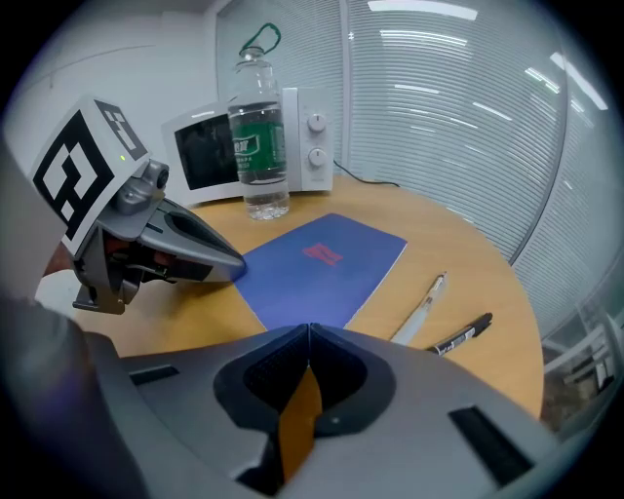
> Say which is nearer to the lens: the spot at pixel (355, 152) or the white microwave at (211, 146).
The white microwave at (211, 146).
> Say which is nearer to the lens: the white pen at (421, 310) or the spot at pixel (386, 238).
The white pen at (421, 310).
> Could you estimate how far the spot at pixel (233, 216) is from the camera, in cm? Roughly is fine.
29cm.
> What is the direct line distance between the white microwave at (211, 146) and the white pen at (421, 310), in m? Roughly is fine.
0.48m.
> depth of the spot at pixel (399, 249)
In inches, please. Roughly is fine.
8in.
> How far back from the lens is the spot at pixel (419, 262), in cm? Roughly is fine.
17cm.
